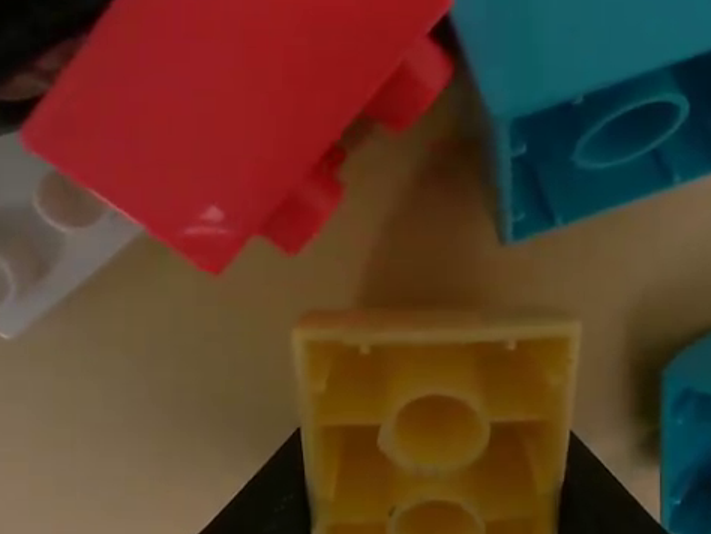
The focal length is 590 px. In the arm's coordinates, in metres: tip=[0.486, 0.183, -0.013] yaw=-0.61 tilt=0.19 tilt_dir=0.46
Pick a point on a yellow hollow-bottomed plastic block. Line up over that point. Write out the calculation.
Yellow hollow-bottomed plastic block: at (434, 474)
Going straight down, the gripper lands at: (428, 453)
Error right in the image: about -0.001 m
Error up in the image: about 0.010 m (measured parallel to the ground, though from here the point appears below the landing spot)
Image right, in the arm's axes = (cos(yaw), sin(yaw)) = (cos(-0.61), sin(-0.61)) = (0.820, -0.573)
Image up, in the arm's axes = (-sin(yaw), cos(yaw)) = (0.573, 0.820)
Move = error right * image right + error up * image up = -0.001 * (0.820, -0.573) + 0.010 * (0.573, 0.820) = (0.005, 0.009) m
Target = tip + move = (0.486, 0.183) + (0.005, 0.009) = (0.491, 0.192) m
Length of the move = sqrt(0.005^2 + 0.009^2) = 0.010 m
Lined up to begin with (within 0.02 m)? 0.010 < 0.02, so yes
